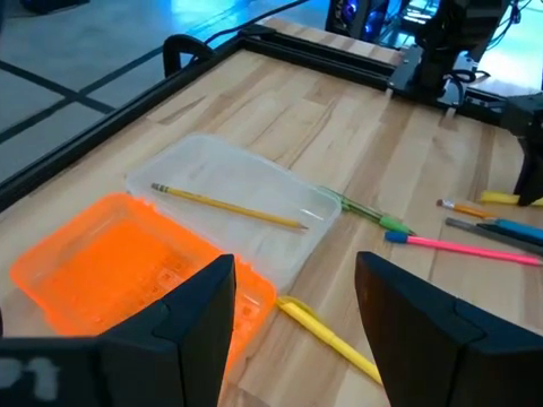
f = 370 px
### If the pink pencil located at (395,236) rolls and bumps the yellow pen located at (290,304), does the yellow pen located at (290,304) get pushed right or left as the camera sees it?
left

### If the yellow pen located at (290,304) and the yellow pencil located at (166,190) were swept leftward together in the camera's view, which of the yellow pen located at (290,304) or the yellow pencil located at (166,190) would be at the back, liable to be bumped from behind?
the yellow pen

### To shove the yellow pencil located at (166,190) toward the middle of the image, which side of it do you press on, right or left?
left

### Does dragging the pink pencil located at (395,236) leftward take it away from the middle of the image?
no

